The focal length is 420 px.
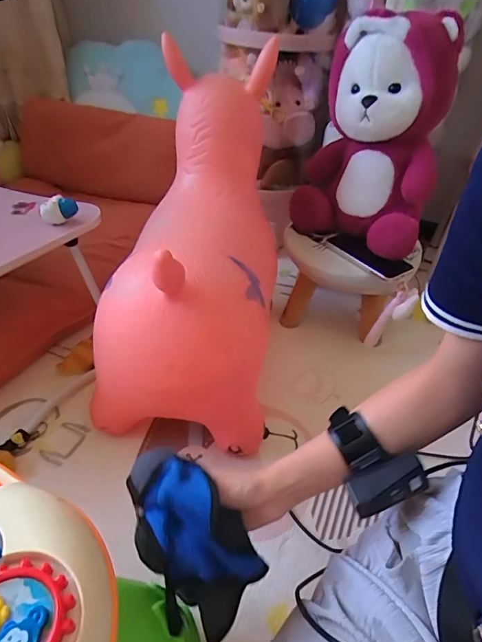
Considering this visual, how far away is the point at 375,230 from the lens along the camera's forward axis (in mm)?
758

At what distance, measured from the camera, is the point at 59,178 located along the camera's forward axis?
1.346 metres

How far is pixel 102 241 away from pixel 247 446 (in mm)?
562

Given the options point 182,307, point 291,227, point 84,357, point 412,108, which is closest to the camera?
point 182,307

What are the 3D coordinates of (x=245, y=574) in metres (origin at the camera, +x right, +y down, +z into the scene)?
(0.004, 0.229, 0.369)

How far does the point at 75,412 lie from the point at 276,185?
0.699 meters

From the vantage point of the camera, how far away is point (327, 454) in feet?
1.290

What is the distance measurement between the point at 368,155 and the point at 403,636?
712 millimetres

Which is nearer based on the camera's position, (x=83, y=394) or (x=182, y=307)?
(x=182, y=307)

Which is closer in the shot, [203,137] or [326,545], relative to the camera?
[326,545]

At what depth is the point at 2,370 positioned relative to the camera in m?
0.755

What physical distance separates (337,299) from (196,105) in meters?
0.468

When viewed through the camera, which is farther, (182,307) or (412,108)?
(412,108)

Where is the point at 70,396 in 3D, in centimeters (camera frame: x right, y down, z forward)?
(-29.0, 13.0, 71.8)

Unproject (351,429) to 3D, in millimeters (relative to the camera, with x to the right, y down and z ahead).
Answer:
(104, 103, 392)

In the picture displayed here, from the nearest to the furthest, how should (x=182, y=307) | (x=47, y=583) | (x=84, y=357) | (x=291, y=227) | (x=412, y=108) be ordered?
(x=47, y=583), (x=182, y=307), (x=412, y=108), (x=84, y=357), (x=291, y=227)

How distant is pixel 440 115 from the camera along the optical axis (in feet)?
2.319

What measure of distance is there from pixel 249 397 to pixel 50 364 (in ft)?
1.349

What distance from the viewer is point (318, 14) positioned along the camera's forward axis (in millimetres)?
853

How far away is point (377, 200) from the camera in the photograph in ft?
2.573

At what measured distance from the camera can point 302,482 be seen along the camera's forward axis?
1.292 ft

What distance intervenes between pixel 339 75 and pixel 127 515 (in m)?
0.765

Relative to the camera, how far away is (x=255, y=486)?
390 mm
